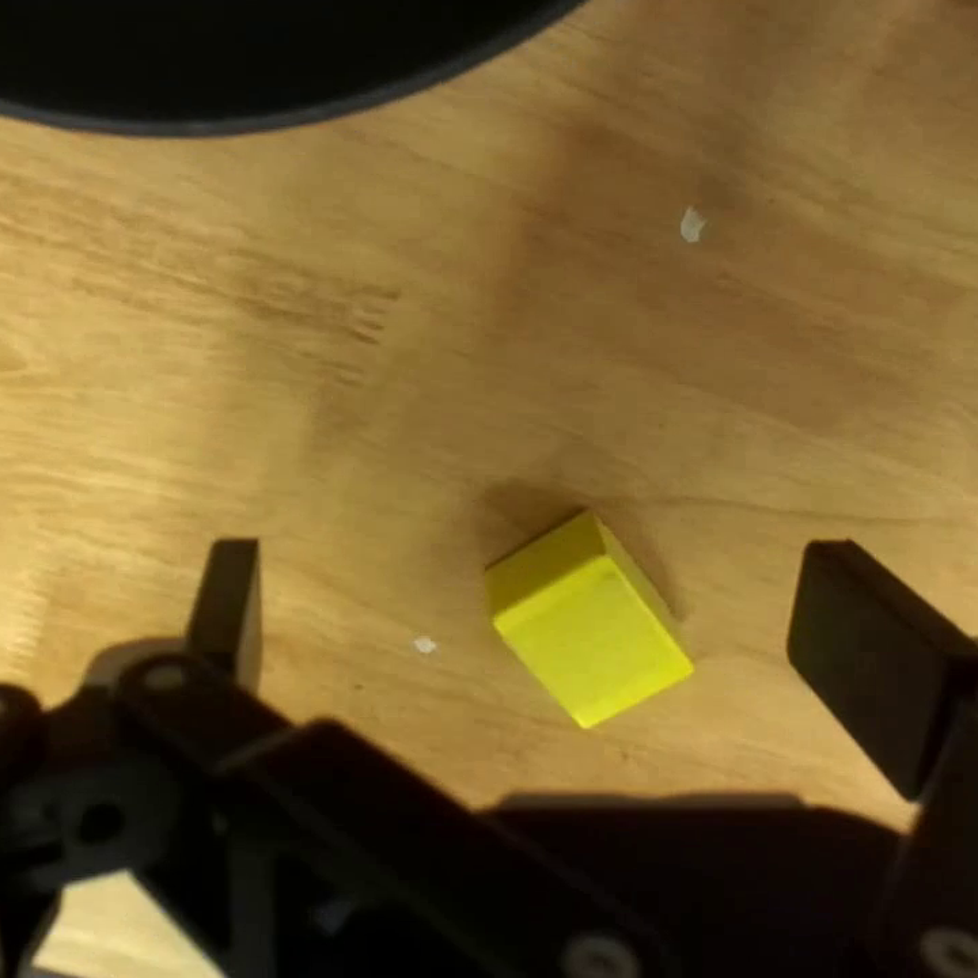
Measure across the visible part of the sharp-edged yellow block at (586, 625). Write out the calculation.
Physical size: about 4.1 cm
Endpoints: (531, 540), (636, 704)
Apparent size = sqrt((636 - 531)^2 + (704 - 540)^2) = 195 px
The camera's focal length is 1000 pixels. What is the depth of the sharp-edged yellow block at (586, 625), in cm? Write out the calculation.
Depth = focal length * physical size / apparent size = 1000 * 4.1 / 195 = 21.0 cm
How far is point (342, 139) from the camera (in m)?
0.18
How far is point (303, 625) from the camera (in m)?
0.23
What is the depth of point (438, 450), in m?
0.21
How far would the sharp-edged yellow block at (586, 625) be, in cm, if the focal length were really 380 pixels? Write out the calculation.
Depth = focal length * physical size / apparent size = 380 * 4.1 / 195 = 8.0 cm
